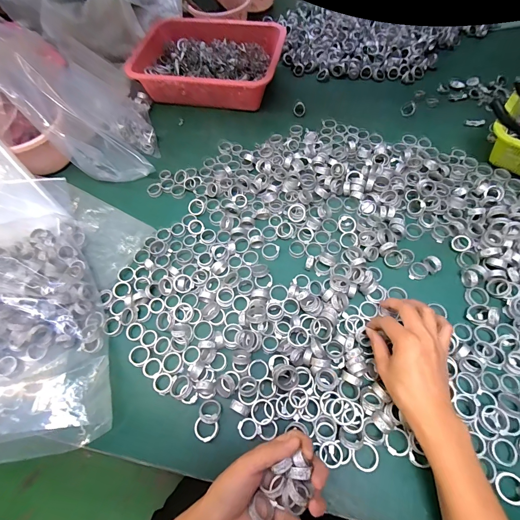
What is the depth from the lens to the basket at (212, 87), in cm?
66.7
